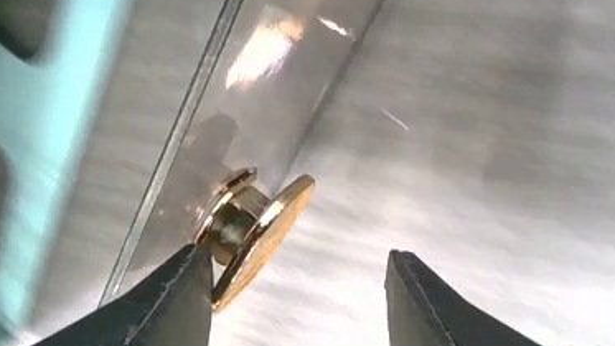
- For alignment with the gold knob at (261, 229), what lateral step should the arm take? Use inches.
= left 0.4
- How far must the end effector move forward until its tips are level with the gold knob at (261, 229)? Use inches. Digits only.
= 0.3
